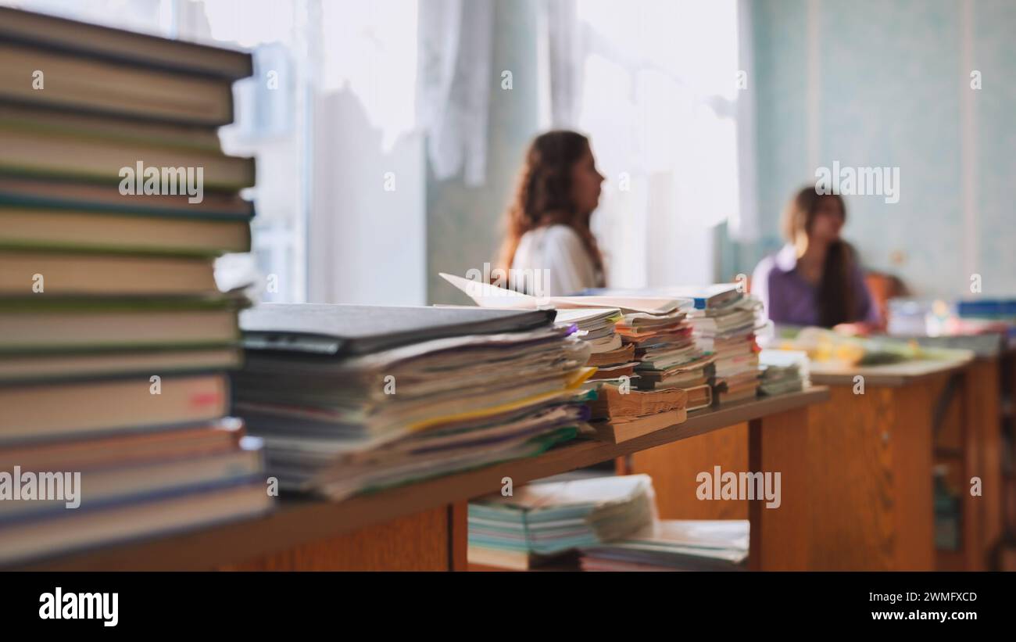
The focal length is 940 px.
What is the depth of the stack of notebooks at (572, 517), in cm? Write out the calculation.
Endpoints: (467, 545), (653, 488)
Actual size ≈ 28.4 cm
Apparent size = √((653 − 467)² + (545 − 488)²) = 195 px
Distance from the camera = focal length × actual size ÷ apparent size = 940 × 28.4 ÷ 195 = 136.9 cm
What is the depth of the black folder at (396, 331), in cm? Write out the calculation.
Endpoints: (239, 319), (551, 323)
Actual size ≈ 23.3 cm
Apparent size = √((551 − 239)² + (323 − 319)²) = 312 px
Distance from the camera = focal length × actual size ÷ apparent size = 940 × 23.3 ÷ 312 = 70.2 cm
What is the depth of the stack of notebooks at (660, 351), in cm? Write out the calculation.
Endpoints: (686, 305), (686, 408)
Actual size ≈ 11.4 cm
Apparent size = 408 − 305 = 103 px
Distance from the camera = focal length × actual size ÷ apparent size = 940 × 11.4 ÷ 103 = 104.0 cm
